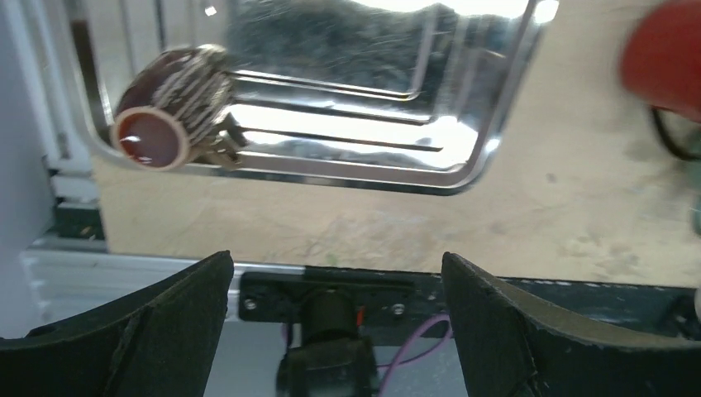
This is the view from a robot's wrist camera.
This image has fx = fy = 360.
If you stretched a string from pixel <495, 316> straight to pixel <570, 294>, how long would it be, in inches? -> 18.2
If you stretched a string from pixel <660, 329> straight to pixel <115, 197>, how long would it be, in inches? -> 28.9
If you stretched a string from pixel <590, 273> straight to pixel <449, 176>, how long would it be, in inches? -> 10.6
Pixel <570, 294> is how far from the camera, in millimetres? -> 471
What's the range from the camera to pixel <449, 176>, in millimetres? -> 346
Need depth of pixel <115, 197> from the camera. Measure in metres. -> 0.315
